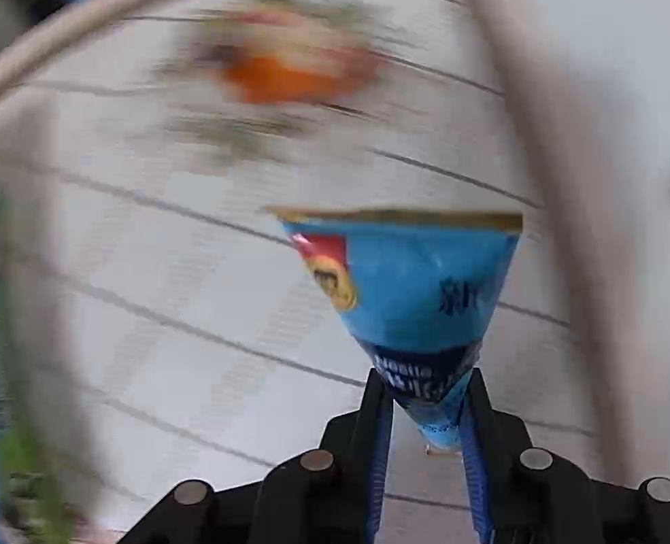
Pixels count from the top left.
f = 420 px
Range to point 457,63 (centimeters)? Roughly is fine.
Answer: 20
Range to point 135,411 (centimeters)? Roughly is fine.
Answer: 20
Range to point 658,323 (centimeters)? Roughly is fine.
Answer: 18
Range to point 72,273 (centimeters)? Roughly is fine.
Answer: 21
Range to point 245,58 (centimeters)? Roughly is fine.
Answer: 21
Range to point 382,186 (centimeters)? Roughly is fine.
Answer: 20
